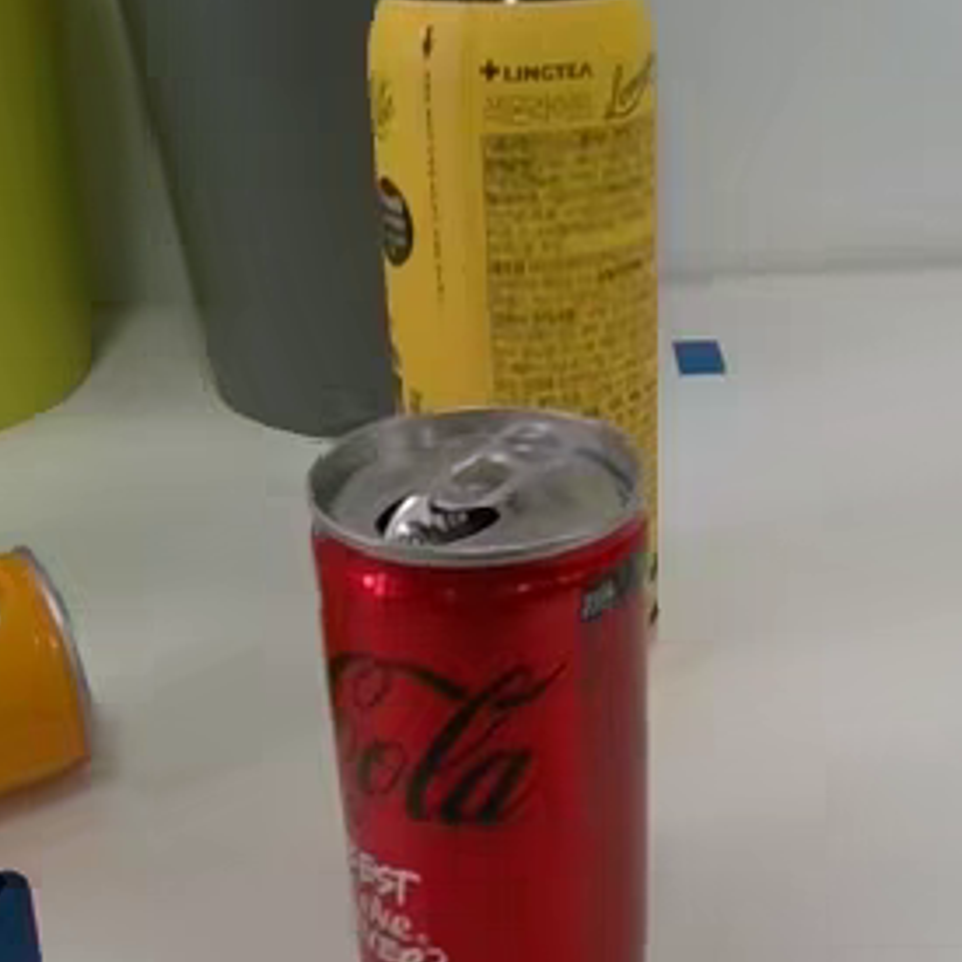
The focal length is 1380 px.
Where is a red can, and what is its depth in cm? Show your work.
Location: (484, 739)
Endpoints: (338, 746), (646, 733)
Size in the image = sqrt((646 - 338)**2 + (746 - 733)**2) = 308 px
Real size ~ 4.9 cm
Distance from the camera = focal length * real size / size in the image = 1380 * 4.9 / 308 = 22.0 cm
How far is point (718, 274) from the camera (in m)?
0.643
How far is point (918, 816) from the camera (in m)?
0.294
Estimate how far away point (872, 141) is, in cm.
61.9
